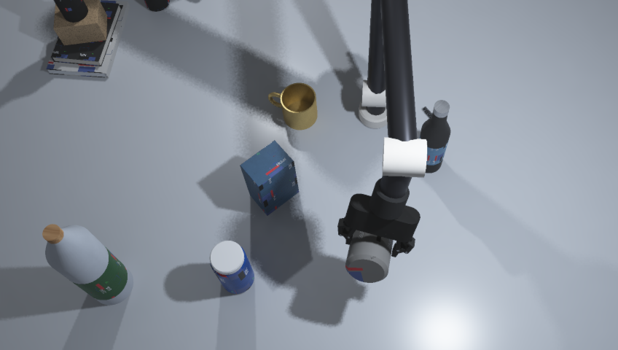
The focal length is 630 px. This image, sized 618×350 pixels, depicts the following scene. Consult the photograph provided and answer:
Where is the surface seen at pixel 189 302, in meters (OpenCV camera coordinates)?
(-0.249, 0.264, 1.317)

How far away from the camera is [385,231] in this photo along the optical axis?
1.07 meters

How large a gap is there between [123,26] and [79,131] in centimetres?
31.6

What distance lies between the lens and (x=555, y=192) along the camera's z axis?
1.38 metres

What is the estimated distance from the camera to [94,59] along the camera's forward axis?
1.56m

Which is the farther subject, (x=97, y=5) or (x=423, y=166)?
(x=97, y=5)

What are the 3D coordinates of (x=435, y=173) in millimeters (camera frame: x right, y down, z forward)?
(282, -4, 1414)

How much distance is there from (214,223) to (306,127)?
1.010ft

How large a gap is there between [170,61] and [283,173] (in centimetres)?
50.6

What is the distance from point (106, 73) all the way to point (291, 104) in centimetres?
46.9

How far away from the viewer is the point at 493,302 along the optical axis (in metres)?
1.28

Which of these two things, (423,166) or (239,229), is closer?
(423,166)

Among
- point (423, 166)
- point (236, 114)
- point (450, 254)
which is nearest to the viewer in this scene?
point (423, 166)

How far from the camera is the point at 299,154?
145.4cm

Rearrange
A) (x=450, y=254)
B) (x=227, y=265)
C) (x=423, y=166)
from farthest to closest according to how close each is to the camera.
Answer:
1. (x=450, y=254)
2. (x=227, y=265)
3. (x=423, y=166)

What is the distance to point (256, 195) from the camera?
4.420 ft

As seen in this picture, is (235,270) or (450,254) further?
(450,254)

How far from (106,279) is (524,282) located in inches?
32.74

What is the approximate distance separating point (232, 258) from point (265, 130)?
1.280 feet

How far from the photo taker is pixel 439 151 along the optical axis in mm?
1324

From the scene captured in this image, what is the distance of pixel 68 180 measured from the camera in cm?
145.8

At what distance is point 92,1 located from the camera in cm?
155.1

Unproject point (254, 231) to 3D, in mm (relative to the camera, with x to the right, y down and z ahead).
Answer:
(-118, 123, 1378)
